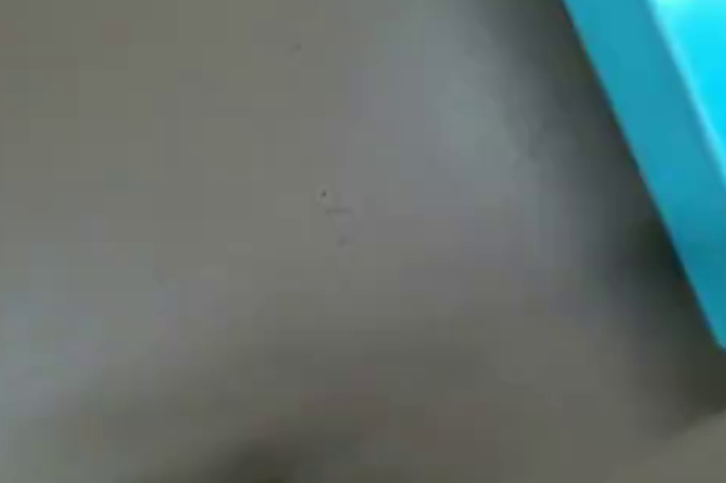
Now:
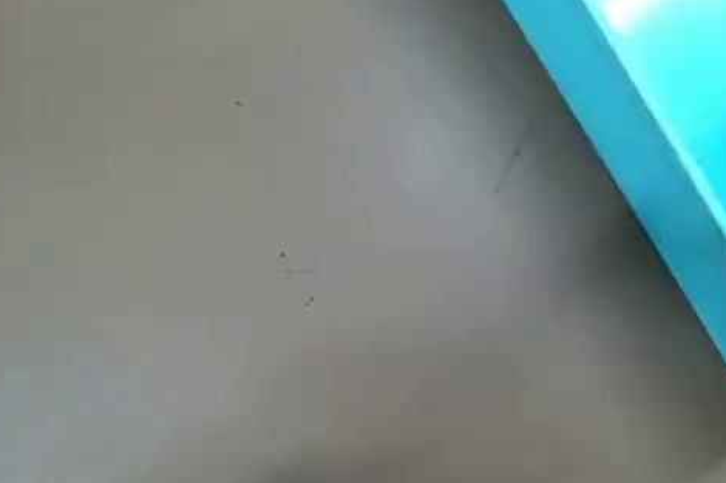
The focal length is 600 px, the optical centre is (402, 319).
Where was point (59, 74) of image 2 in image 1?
out of view
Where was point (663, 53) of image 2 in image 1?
[705, 42]
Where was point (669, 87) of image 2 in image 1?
[706, 74]
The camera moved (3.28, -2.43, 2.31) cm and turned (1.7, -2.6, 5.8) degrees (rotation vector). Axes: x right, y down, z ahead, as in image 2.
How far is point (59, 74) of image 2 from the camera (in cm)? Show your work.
In image 1: out of view, so can't triangulate
Depth by eye ≈ 30.9 cm
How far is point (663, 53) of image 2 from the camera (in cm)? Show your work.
In image 1: (705, 42)
Lens distortion: small
With the camera's turn undone = (705, 42) rotated by (-1.7, 2.6, -5.8) degrees = (706, 27)
Parallax in x = 706 − 663 = 43 px
Pixels from centre = 706 − 402 = 304 px
Depth = (focal length × move right − pixels from centre × move ahead) / parallax = (600 × 3.28 − 304 × 2.31) / 43 = (1968 − 702.24) / 43 = 1265.76 / 43 = 29.4 cm
